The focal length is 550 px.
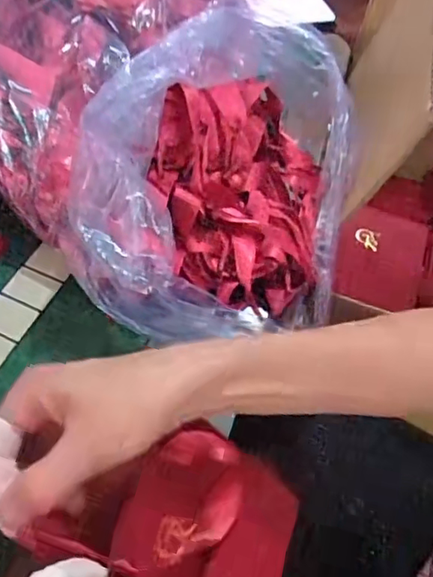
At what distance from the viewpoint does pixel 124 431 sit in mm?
286

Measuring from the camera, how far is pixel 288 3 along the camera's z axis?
703 mm

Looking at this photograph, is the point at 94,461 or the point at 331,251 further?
the point at 331,251

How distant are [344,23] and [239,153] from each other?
413 millimetres

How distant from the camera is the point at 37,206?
422mm

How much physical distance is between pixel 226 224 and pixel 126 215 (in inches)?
3.54

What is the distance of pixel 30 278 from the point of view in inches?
17.25

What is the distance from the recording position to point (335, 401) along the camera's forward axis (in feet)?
1.112

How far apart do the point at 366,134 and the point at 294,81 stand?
352 mm

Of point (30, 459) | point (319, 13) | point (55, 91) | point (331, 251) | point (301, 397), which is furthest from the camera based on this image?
point (319, 13)

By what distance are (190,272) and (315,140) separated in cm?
22.1

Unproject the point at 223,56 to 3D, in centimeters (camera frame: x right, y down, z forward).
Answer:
(0.5, -17.4, 41.2)

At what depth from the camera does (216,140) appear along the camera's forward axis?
1.441 ft

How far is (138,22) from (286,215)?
0.641 ft

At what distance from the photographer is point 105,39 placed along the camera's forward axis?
0.427 meters

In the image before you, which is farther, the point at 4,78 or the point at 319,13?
the point at 319,13

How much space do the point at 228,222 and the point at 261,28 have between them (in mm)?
152

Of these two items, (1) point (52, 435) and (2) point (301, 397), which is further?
(2) point (301, 397)

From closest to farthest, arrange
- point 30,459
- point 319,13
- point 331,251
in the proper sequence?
point 30,459, point 331,251, point 319,13

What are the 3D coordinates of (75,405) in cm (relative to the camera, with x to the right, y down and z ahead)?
(-7.4, 6.1, 28.5)

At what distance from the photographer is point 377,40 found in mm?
659

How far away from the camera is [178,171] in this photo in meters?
0.427

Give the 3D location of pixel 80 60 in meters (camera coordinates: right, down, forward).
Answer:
(-0.105, -0.177, 0.416)
